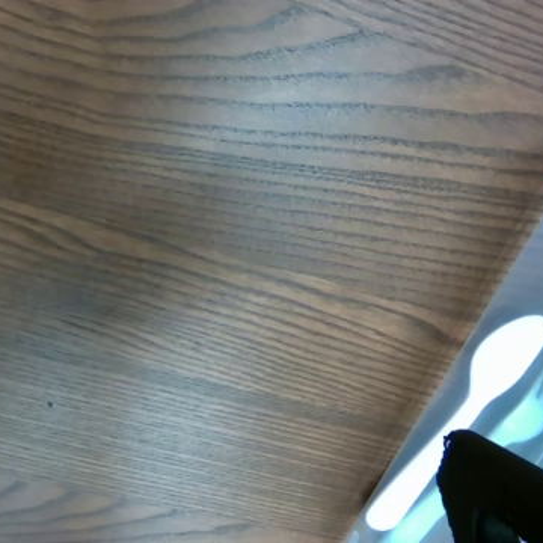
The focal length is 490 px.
To grab the fork at (525,423), do I steer left or right?
It's right for the fork at (525,423).
so is the white spoon at (509,349) left of the tool tip or what
Nope.
If the end effector travels 0.29 m straight along where it's pointed, does it stop short of the white spoon at (509,349)?
Nope.
